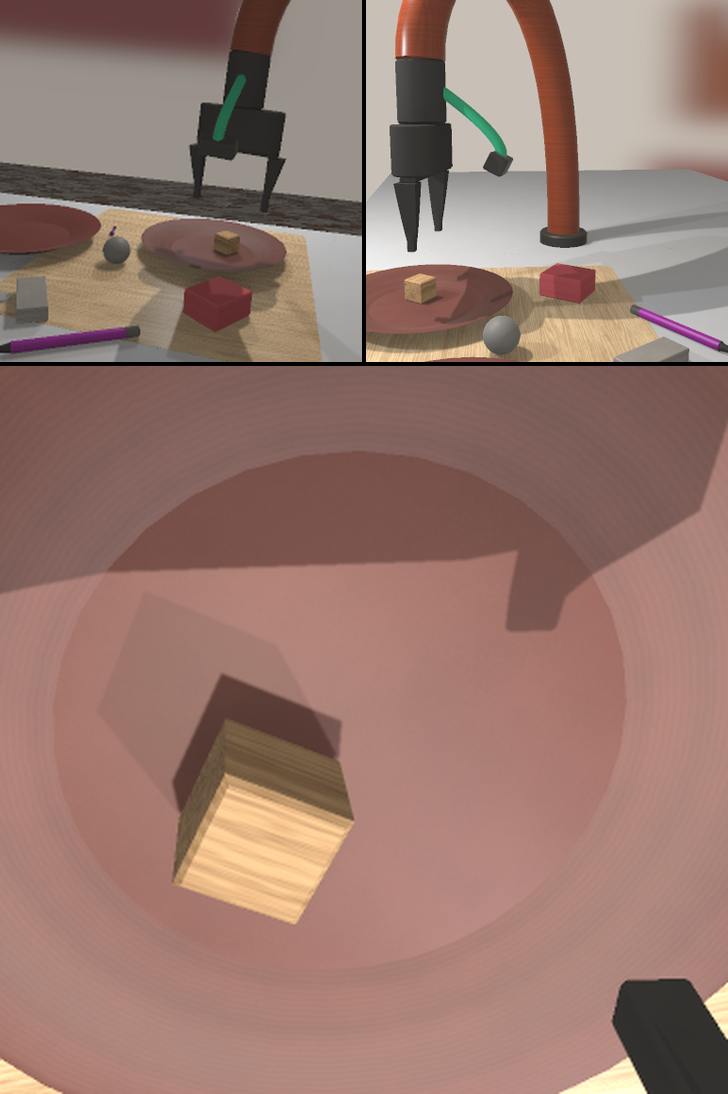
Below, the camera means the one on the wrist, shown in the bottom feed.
### Checking: how far is the cube at (261, 823) from my camera right now?
(A) 6.5 inches (B) 10.1 inches (C) 15.7 inches
A

### What's nearer the camera in this picture, the surface at (71, 464) or the surface at (150, 830)?
(A) the surface at (150, 830) (B) the surface at (71, 464)
B

### Tell me the distance from the camera to the surface at (211, 561).
(A) 3.9 inches (B) 6.6 inches
B

### How far from the camera would you say the plate at (385, 603) is?
(A) 7.0 inches (B) 10.8 inches (C) 16.6 inches (D) 25.5 inches
A

